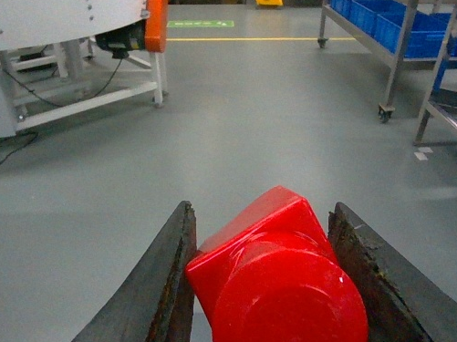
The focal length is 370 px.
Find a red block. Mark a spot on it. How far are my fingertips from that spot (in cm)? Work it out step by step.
Where the fingertips would meet: at (260, 226), depth ≈ 10.1 cm
Red block: at (274, 291), depth ≈ 6.5 cm
Ahead = object depth - fingertip depth = 6.5 - 10.1 = -3.6 cm
Right of the fingertips ≈ -0.1 cm
Down from the fingertips ≈ 0.3 cm
Total distance = √(ahead² + right² + down²) = √((-3.6)² + (-0.1)² + 0.3²) = 3.6 cm
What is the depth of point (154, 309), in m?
0.06
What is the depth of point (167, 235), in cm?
8.0
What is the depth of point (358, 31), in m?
2.58
